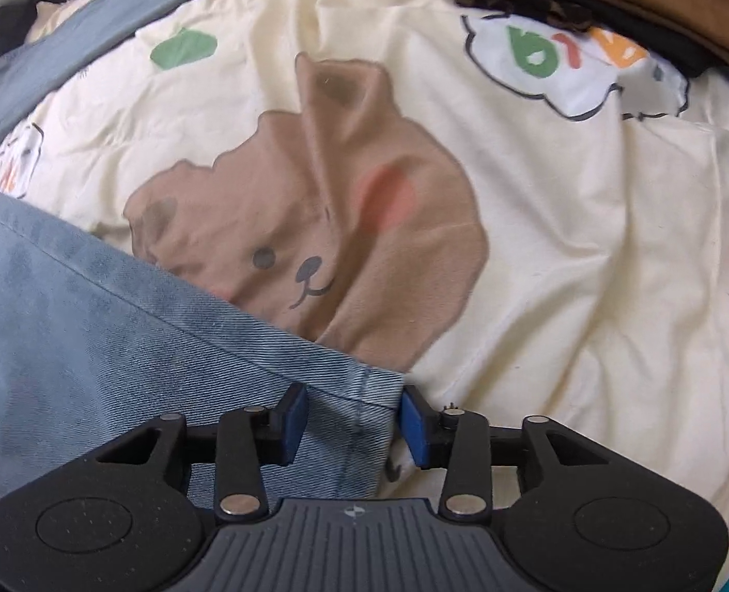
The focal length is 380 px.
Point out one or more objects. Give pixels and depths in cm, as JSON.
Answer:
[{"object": "cream cartoon bedsheet", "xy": [568, 262], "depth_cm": 14.3}, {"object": "trouser leg", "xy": [77, 323], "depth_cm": 18.0}]

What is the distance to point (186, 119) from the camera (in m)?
0.212

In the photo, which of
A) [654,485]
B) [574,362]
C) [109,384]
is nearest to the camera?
[654,485]

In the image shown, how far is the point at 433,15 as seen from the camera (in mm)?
189

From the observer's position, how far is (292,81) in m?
0.196

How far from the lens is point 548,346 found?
0.137 meters

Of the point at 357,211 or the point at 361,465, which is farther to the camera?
the point at 357,211

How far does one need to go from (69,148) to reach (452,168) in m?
0.305

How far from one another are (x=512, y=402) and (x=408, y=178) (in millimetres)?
109

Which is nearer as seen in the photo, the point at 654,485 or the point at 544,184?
the point at 654,485

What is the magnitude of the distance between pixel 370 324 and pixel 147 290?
0.366ft

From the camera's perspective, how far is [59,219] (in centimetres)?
20.9

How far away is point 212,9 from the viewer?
25.3 centimetres

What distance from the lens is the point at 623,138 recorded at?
0.151m

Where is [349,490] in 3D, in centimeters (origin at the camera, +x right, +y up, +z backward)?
(-0.6, -7.4, -13.3)

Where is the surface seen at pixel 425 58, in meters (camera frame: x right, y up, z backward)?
(0.034, 0.130, -0.179)

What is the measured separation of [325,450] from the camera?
0.449 ft

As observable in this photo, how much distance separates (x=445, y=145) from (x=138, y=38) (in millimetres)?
334
